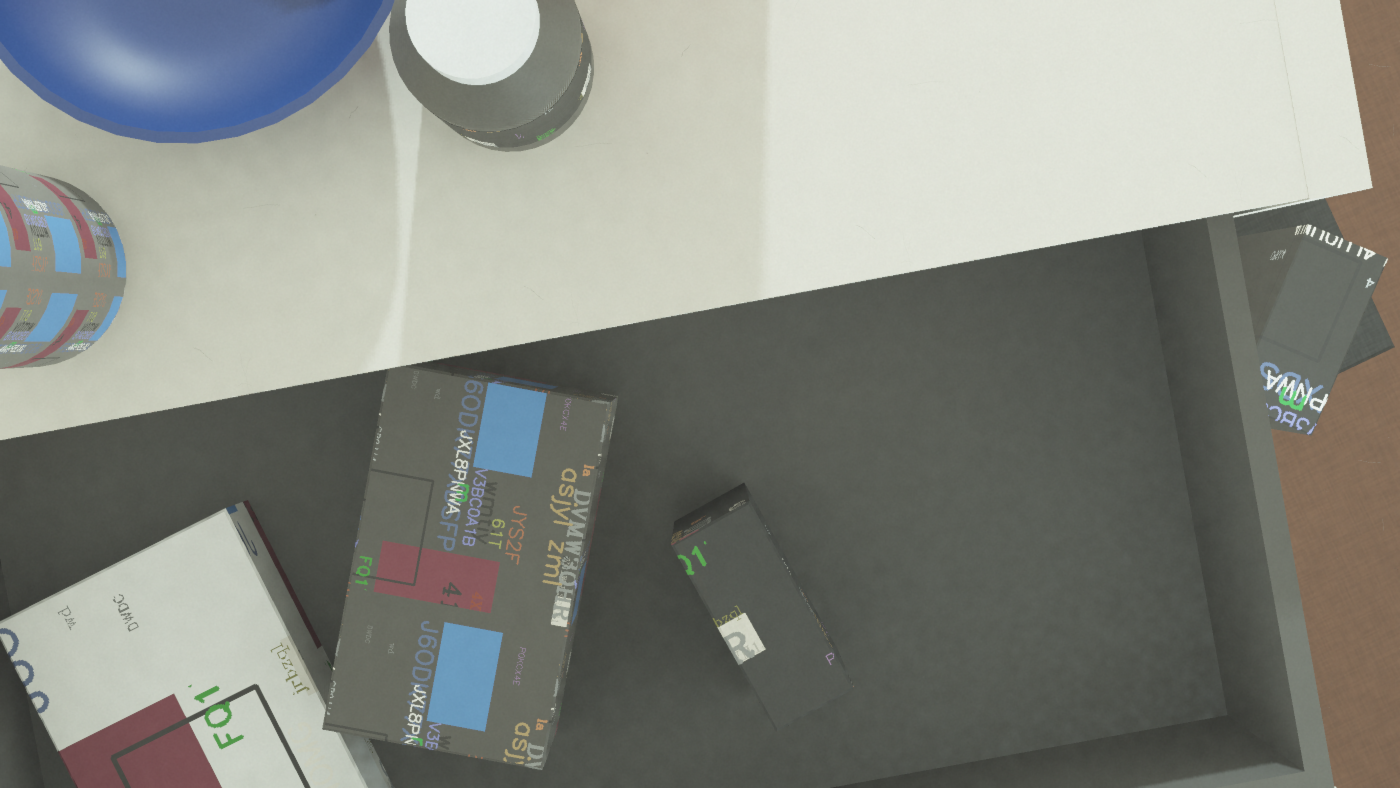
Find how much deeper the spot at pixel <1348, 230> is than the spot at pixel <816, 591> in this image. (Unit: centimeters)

113.1

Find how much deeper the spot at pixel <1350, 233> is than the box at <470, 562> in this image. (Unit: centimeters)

120.0

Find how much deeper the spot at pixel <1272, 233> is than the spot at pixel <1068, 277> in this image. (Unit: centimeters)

32.3

